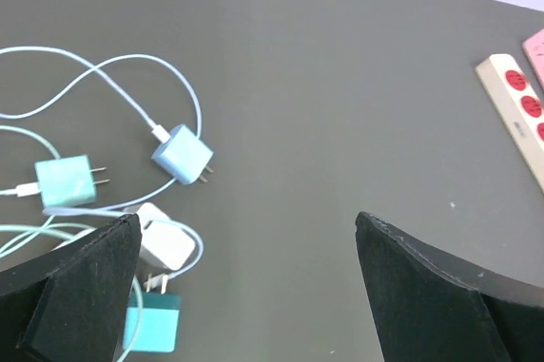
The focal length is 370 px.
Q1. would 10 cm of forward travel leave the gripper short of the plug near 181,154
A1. yes

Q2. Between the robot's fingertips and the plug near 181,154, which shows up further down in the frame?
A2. the robot's fingertips

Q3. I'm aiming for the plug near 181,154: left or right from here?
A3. left

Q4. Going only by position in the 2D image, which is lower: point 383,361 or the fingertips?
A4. point 383,361

